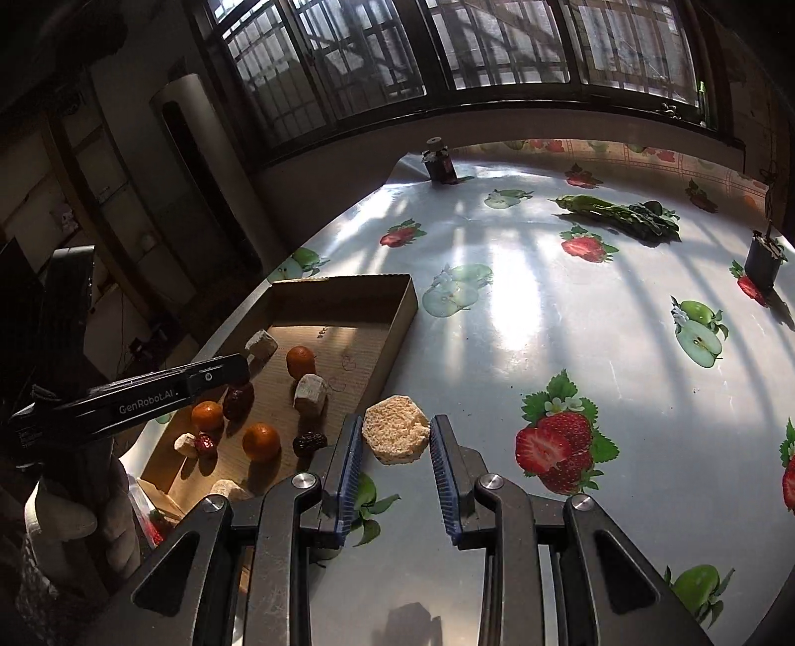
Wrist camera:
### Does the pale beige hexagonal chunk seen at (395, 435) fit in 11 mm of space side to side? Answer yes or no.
No.

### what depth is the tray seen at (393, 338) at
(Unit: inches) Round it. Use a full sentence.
Looking through the camera, the tray seen at (393, 338) is about 10 in away.

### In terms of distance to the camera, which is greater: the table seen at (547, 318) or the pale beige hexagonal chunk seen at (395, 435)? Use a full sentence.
Of the table seen at (547, 318) and the pale beige hexagonal chunk seen at (395, 435), the more remote from the camera is the table.

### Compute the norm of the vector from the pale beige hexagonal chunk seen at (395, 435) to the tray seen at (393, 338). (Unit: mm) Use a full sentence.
Going straight from the pale beige hexagonal chunk seen at (395, 435) to the tray seen at (393, 338) covers 150 mm.

